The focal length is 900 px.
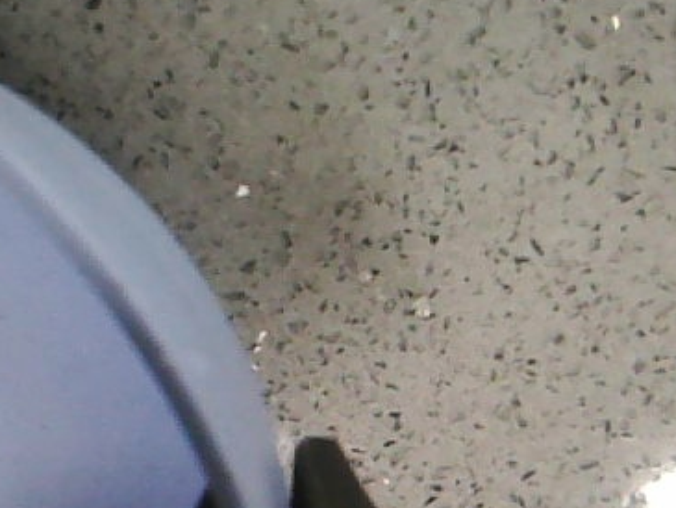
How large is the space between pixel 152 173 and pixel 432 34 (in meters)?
0.063

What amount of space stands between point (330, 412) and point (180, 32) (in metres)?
0.082

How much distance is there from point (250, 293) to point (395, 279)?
3.0cm

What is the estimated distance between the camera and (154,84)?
0.180 meters

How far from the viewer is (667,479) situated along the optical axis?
18.9 cm

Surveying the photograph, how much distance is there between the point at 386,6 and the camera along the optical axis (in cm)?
18.3

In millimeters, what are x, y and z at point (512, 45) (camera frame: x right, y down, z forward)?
(35, -42, 184)

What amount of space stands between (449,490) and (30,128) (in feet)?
0.410

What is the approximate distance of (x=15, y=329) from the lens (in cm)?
12.8

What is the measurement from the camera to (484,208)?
18.5 centimetres

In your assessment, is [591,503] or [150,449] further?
[591,503]

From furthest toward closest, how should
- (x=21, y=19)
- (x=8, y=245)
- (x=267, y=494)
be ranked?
(x=21, y=19) > (x=8, y=245) > (x=267, y=494)

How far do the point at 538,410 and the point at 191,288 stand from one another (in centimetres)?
10.7

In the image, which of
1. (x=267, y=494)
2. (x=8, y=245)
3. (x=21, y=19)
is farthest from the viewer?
(x=21, y=19)

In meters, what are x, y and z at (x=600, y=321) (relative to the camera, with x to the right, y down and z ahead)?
(0.053, 0.014, 0.187)

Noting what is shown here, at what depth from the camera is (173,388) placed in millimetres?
81

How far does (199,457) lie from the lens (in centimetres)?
8.3

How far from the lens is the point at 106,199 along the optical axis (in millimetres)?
97

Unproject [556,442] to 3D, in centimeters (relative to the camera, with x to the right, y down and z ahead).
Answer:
(4.4, 3.8, 18.8)

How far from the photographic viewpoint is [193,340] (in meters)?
0.086

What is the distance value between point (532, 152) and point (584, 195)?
13 mm

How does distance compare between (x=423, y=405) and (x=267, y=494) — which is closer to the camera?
(x=267, y=494)

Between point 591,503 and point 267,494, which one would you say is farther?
point 591,503
